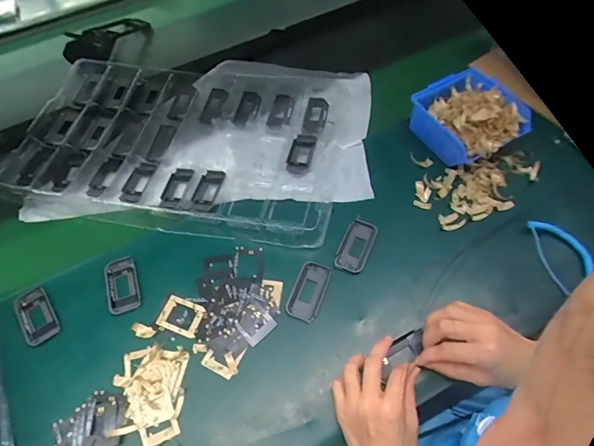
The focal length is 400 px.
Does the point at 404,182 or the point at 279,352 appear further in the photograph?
the point at 404,182

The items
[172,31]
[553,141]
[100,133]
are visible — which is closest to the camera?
[553,141]

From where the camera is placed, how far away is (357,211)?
0.565m

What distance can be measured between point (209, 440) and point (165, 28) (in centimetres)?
98.7

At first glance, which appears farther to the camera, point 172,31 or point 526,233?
point 172,31

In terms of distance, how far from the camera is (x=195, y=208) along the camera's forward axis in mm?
578

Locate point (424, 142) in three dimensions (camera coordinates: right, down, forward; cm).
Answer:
(19.6, -12.4, 61.6)

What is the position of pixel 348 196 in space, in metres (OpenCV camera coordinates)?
(0.074, -0.038, 0.576)

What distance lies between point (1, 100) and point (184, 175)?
508mm

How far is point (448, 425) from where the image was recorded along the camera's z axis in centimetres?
53.5

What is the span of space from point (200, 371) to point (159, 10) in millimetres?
901

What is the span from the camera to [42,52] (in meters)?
0.783

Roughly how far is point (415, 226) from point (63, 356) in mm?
475

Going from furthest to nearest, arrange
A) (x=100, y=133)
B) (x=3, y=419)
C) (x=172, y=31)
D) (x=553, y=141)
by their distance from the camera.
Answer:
(x=172, y=31) > (x=100, y=133) > (x=553, y=141) > (x=3, y=419)

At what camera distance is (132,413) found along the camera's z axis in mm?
440

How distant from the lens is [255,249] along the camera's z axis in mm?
542

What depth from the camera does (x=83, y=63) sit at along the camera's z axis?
738 mm

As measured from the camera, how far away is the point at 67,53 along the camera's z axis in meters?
0.772

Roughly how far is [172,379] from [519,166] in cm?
55.3

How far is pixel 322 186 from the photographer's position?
583 millimetres

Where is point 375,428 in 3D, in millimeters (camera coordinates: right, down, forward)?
(75, 195, 381)

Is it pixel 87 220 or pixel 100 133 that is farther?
pixel 100 133

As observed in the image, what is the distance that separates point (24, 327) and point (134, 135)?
32.8cm
